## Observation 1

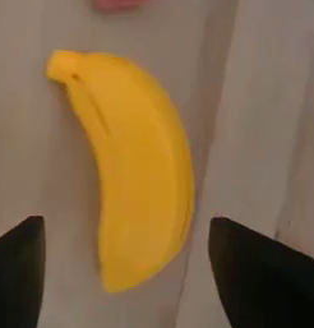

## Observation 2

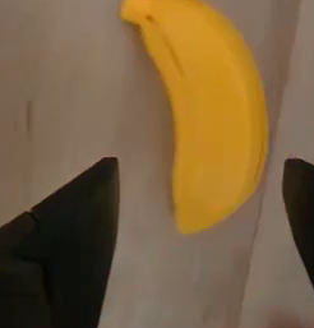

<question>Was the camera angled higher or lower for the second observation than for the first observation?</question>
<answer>lower</answer>
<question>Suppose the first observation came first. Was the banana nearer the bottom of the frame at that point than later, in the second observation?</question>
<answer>yes</answer>
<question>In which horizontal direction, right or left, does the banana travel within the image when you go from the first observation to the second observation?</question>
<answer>right</answer>
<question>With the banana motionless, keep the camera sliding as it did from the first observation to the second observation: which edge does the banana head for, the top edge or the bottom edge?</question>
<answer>the top edge</answer>
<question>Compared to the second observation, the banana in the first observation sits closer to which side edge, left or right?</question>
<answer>left</answer>
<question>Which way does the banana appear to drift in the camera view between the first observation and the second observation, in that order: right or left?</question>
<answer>right</answer>
